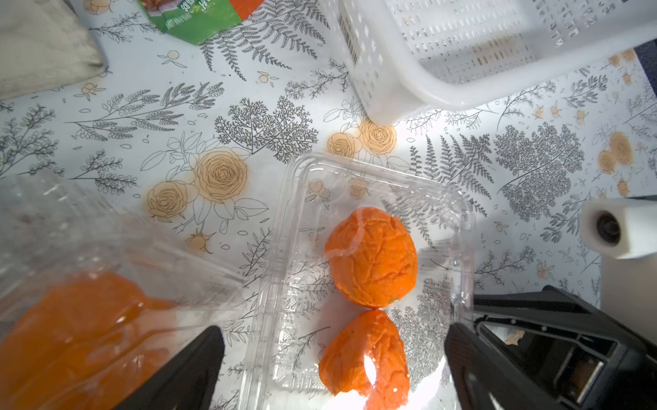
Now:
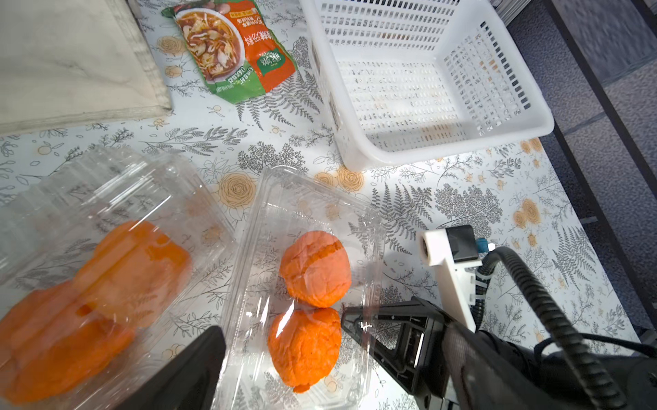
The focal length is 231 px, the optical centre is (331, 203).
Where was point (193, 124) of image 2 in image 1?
[142, 85]
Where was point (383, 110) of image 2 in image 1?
[415, 26]
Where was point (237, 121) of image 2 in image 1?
[206, 72]
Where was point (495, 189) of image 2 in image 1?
[573, 124]
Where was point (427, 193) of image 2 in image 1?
[485, 142]
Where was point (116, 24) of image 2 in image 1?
out of view
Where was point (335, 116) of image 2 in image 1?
[351, 44]
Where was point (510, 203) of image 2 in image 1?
[593, 141]
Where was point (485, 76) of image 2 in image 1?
out of view
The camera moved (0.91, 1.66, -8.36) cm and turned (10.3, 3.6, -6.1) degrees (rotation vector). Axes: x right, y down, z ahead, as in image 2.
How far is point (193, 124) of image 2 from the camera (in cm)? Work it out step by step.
Match in image 1: (142, 85)
Lens distortion: small, but non-square pixels can throw off triangulation
Depth by eye: about 27.0 cm
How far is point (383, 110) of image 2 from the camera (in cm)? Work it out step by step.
Match in image 1: (415, 26)
Lens distortion: small, but non-square pixels can throw off triangulation
Depth by eye: about 37.2 cm
